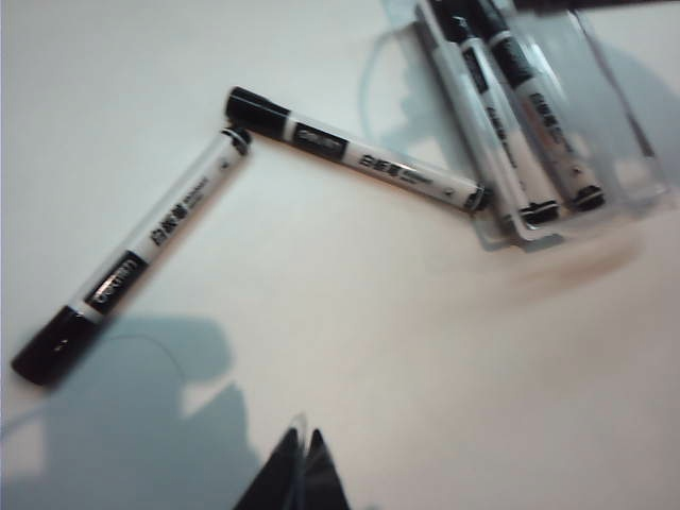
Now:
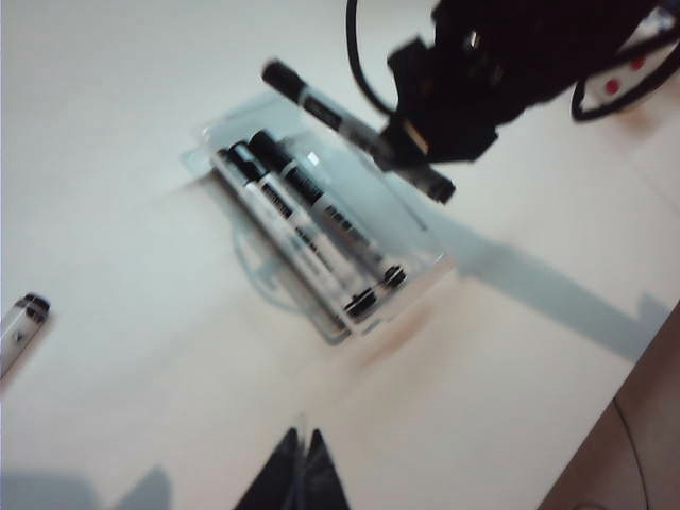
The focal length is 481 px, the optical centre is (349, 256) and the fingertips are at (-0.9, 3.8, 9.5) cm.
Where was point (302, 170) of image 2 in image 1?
[515, 43]
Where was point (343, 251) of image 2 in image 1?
[535, 150]
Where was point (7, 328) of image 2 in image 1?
[214, 154]
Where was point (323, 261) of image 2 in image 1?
[508, 154]
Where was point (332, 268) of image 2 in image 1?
[516, 164]
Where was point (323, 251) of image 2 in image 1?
[511, 142]
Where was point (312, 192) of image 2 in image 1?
[521, 72]
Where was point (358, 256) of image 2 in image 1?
[551, 161]
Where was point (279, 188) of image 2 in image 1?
[482, 58]
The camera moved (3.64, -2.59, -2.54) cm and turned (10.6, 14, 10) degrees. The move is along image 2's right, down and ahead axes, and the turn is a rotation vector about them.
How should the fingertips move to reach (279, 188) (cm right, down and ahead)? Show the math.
Same point in image 1: (482, 58)
Lens distortion: small
Corrected for the turn = (482, 58) rotated by (-10.6, -14, -10) degrees = (332, 151)
Disparity in x = 332 − 279 = 53 px
Pixels from centre = 332 − 349 = -17 px
Depth = (focal length × move right − pixels from centre × move ahead) ÷ disparity = (481 × 3.64 − (-17) × (-2.54)) ÷ 53 = (1750.84 − 43.18) ÷ 53 = 1707.66 ÷ 53 = 32.2 cm
Right of the camera = (x − centre x) × depth ÷ focal length = (279 − 349) × 32.2 ÷ 481 = -4.7 cm
Down from the camera = (y − centre y) × depth ÷ focal length = (188 − 256) × 32.2 ÷ 481 = -4.6 cm
Offset = (right, down, depth) − fingertips = (-4.7, -4.6, 32.2) − (-0.9, 3.8, 9.5) = (-3.8, -8.4, 22.7) cm
Between the fingers? no
